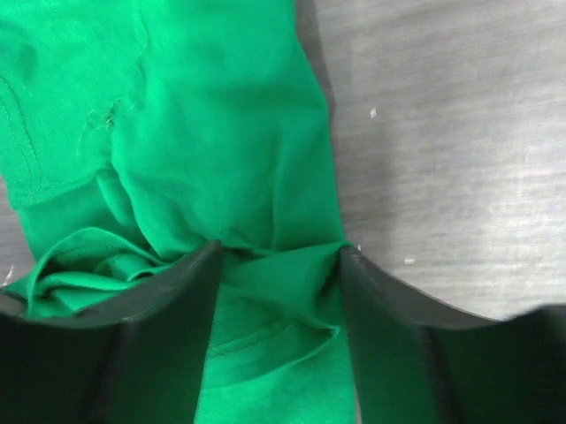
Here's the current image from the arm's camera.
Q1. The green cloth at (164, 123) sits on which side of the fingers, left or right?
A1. left

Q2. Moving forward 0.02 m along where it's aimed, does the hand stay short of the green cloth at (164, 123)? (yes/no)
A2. yes

